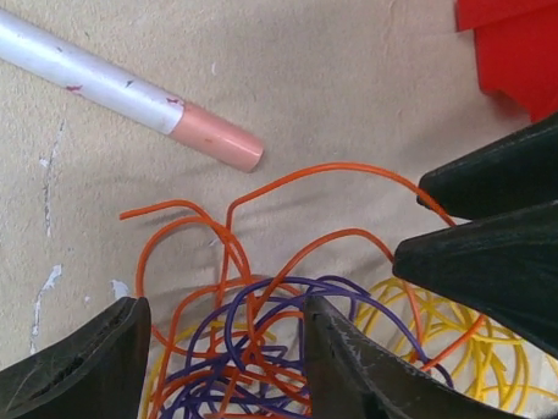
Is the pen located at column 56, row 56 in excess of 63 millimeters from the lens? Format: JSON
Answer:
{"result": true}
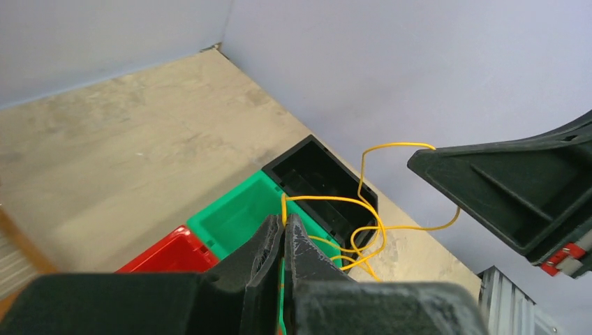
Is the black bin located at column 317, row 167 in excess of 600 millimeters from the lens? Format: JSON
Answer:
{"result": false}
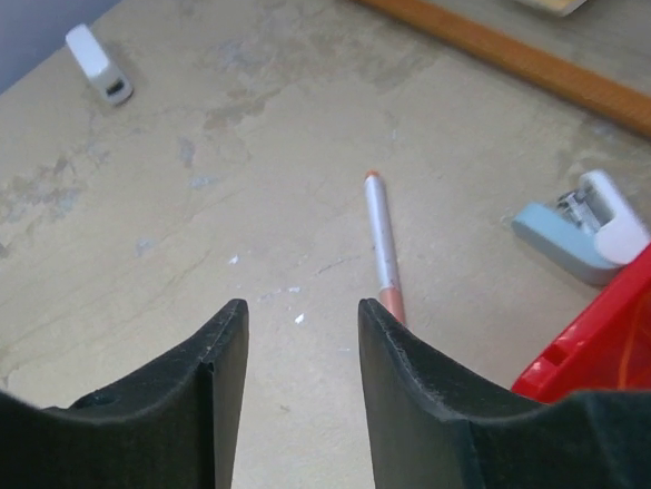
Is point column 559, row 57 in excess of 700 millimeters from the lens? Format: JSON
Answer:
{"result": false}
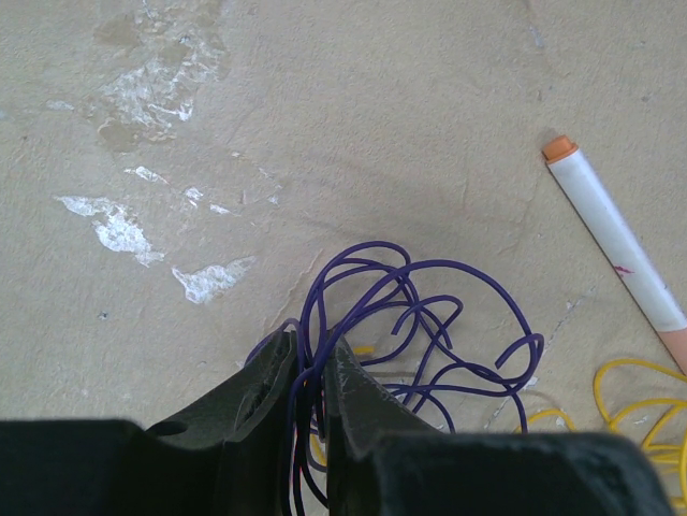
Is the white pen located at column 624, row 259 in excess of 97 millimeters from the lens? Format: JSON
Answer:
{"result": true}
